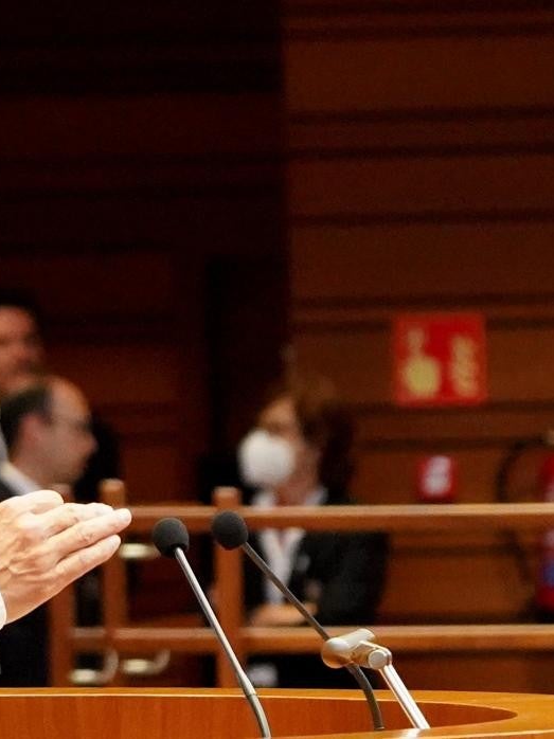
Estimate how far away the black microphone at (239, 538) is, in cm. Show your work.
Edge pixels: (212, 519), (383, 721)
True size across the view ≈ 30.6 cm
Size in the image = √((383 − 212)² + (721 − 519)²) = 265 px
Focal length ≈ 3930 px
Depth = focal length × true size / size in the image = 3930 × 30.6 / 265 = 453.8 cm
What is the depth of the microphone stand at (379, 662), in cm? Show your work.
Edge pixels: (321, 647), (430, 726)
True size across the view ≈ 14.5 cm
Size in the image = √((430 − 321)² + (726 − 647)²) = 135 px
Depth = focal length × true size / size in the image = 3930 × 14.5 / 135 = 422.1 cm
